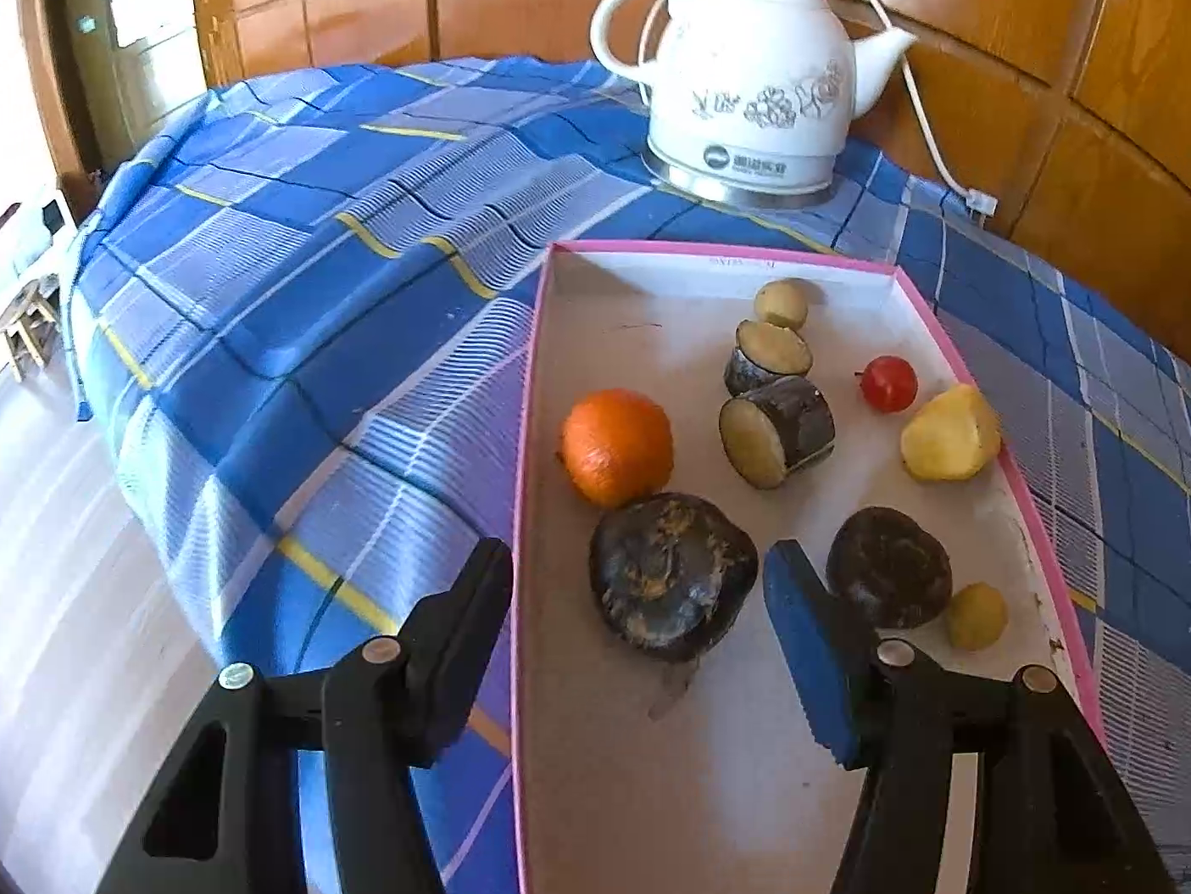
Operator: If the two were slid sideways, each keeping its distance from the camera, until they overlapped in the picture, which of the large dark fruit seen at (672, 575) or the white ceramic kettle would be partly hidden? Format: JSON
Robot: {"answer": "the white ceramic kettle"}
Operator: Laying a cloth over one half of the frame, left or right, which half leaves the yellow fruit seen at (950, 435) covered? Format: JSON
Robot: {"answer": "right"}
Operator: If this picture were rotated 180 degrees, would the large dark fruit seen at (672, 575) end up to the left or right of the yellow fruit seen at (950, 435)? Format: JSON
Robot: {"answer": "right"}
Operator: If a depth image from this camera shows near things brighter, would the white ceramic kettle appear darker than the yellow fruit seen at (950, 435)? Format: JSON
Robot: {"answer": "yes"}
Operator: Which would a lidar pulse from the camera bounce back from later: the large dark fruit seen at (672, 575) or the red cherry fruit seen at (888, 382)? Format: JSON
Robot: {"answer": "the red cherry fruit"}
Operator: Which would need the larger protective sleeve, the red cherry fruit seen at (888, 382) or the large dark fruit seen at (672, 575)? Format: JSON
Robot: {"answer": "the large dark fruit"}
